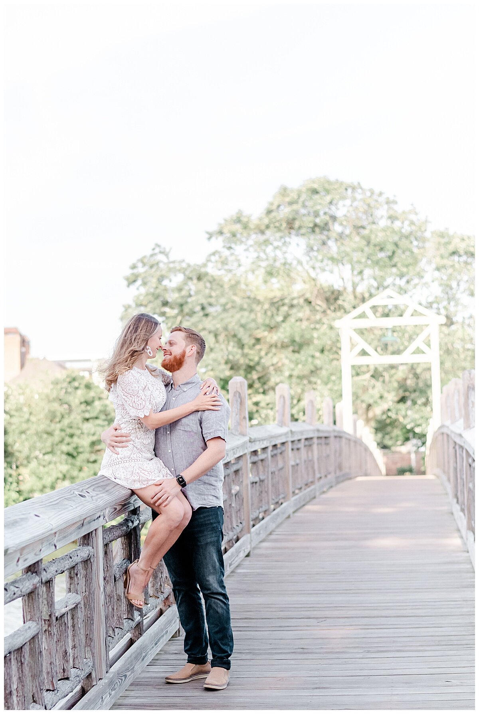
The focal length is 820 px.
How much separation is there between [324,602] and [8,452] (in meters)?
24.9

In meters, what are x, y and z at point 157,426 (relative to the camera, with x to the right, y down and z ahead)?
(-0.35, 0.30, 3.46)

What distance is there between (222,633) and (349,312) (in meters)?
22.2

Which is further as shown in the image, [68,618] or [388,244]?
[388,244]

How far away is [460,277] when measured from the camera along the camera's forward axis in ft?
86.1

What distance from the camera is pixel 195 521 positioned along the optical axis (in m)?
3.62

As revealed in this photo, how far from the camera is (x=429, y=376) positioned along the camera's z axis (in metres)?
24.9

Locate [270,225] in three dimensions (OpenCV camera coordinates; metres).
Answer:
(0.99, -4.26, 26.58)

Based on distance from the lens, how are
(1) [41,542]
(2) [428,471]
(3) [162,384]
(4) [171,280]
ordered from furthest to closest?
1. (4) [171,280]
2. (2) [428,471]
3. (3) [162,384]
4. (1) [41,542]

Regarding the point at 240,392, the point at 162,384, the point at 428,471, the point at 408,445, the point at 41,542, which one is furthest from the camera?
the point at 408,445

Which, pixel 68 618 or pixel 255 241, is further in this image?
pixel 255 241

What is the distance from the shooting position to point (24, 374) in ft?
127

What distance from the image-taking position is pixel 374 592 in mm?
5516

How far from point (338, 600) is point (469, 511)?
206 cm

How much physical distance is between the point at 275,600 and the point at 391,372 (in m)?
20.0

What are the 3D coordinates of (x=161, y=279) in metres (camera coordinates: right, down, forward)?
(-2.33, -2.31, 24.47)

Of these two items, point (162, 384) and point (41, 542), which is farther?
point (162, 384)

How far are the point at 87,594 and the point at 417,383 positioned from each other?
2268cm

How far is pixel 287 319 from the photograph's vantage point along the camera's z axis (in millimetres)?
25266

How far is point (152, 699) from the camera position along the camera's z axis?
350cm

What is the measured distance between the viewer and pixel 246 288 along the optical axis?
26625mm

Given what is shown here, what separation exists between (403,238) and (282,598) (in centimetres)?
2195

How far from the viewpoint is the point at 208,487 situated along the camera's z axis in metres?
3.65
